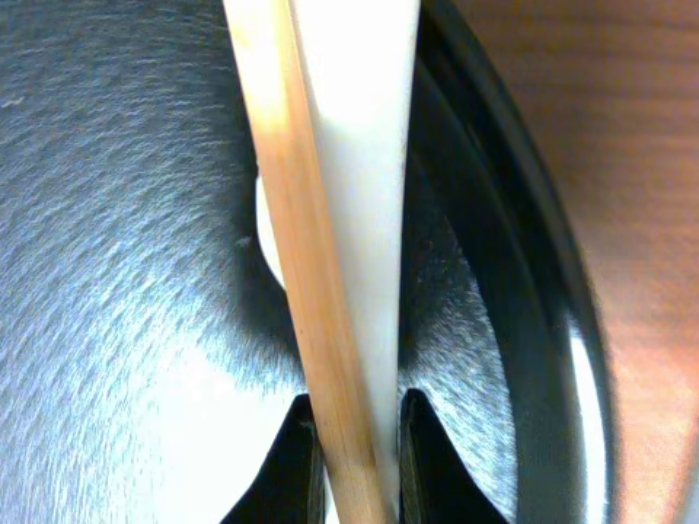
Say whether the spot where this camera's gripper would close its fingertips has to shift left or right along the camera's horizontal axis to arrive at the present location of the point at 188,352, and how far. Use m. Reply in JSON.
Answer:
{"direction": "left", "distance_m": 0.039}

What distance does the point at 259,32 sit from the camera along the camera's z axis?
0.075 m

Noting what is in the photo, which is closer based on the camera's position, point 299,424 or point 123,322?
point 299,424

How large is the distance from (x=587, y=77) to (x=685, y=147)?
27mm

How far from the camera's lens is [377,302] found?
0.087 meters

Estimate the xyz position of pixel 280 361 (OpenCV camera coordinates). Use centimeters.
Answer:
(-1.5, 2.2, 10.6)

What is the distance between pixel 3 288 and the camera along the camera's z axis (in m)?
0.101

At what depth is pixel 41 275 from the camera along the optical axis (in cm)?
10.0

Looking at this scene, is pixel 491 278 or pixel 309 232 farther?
pixel 491 278

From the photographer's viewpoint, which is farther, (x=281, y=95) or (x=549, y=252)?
(x=549, y=252)

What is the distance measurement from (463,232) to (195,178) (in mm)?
56

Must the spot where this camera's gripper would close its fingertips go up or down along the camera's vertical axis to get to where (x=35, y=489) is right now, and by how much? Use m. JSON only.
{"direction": "down", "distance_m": 0.021}

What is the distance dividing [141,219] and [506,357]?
0.085 metres

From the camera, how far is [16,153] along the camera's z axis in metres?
0.093

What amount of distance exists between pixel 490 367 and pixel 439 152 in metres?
0.051

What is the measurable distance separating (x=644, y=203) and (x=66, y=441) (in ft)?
0.468

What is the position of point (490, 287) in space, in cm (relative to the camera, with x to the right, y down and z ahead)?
(3.1, 0.6, 10.4)

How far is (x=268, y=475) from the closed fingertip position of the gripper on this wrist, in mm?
32

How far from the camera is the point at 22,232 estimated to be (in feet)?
0.320

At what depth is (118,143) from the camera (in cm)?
9.3

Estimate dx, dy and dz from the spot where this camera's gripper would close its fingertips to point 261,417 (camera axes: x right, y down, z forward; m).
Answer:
(-0.024, 0.002, 0.016)

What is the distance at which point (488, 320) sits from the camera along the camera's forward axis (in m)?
0.107

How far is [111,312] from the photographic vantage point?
103 millimetres

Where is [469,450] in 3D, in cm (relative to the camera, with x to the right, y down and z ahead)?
(3.0, 4.7, 11.6)

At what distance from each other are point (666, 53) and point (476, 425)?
9.1 cm
